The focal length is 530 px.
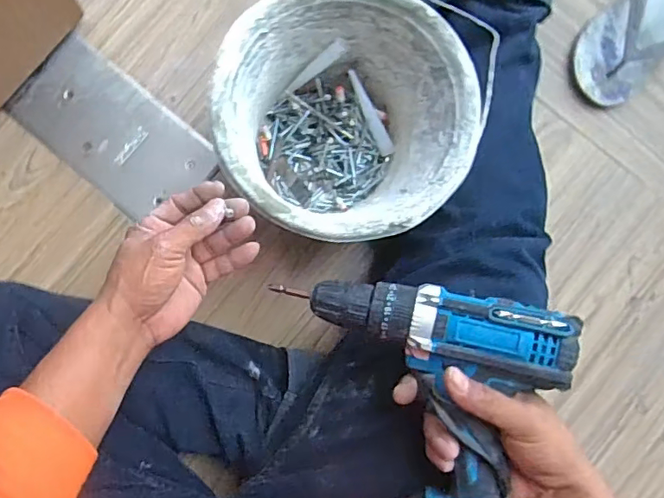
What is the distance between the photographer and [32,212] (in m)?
0.59

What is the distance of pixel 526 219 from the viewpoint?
0.53m

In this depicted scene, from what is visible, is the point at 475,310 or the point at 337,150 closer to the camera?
the point at 475,310

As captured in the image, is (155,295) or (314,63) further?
(314,63)

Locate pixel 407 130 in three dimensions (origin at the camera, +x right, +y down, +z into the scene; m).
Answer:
(0.081, -0.132, 0.611)

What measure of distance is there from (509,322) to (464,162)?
17.4 centimetres

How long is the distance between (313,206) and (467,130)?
0.20 m

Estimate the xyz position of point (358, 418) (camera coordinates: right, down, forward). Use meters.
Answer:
(0.021, 0.148, 0.467)

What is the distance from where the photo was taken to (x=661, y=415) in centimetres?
67.1

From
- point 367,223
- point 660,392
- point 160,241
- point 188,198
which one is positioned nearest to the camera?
point 160,241

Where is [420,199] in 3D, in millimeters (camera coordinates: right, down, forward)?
(78, -45, 503)

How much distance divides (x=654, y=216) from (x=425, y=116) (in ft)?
1.05

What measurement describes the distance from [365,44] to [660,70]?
0.37 metres

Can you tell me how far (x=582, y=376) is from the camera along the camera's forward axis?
67.1cm

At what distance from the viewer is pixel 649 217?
2.256ft

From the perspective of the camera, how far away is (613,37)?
0.69 meters

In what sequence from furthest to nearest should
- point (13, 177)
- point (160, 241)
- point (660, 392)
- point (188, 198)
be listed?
point (660, 392) > point (13, 177) > point (188, 198) > point (160, 241)

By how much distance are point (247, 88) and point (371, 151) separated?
168 millimetres

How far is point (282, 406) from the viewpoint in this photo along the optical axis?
0.53 m

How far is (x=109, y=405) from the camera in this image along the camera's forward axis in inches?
14.86

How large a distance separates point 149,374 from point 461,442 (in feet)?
0.96

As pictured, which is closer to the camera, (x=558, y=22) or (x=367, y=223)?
(x=367, y=223)

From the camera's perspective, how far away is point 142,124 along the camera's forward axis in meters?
0.61
